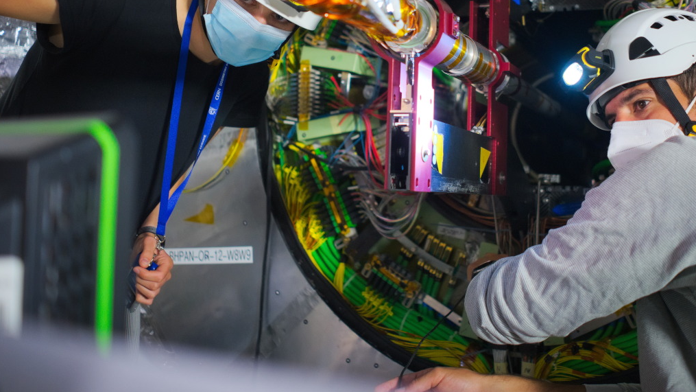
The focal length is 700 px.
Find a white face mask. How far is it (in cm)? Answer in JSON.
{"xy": [640, 137], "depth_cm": 105.0}
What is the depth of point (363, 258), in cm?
154.6
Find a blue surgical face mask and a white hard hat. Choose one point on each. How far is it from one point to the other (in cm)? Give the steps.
Blue surgical face mask: at (240, 33), depth: about 104.2 cm
White hard hat: at (661, 55), depth: about 110.1 cm
Offset in the image plane: about 64.9 cm
Depth offset = 110.1 - 104.2 = 5.9 cm
Distance = sqrt(offset in the image plane^2 + depth offset^2) = sqrt(64.9^2 + 5.9^2) = 65.2 cm
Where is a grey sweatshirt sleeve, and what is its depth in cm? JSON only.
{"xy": [605, 250], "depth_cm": 86.7}
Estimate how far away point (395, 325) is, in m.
1.48
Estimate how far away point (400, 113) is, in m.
1.07
